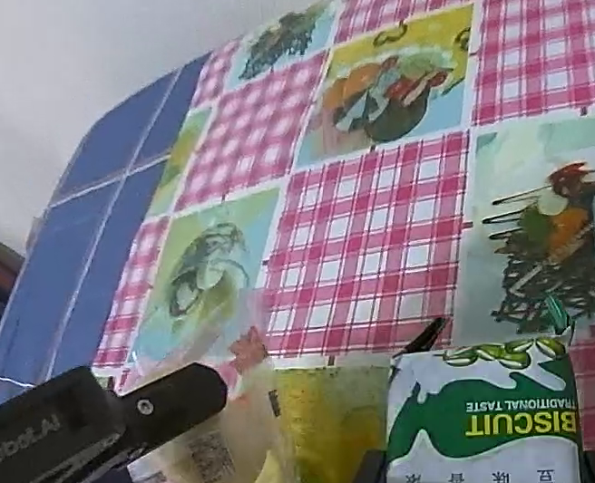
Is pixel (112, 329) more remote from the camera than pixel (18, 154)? No.
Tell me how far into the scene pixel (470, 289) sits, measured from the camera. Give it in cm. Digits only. 23.6
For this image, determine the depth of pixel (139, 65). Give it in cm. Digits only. 64.8
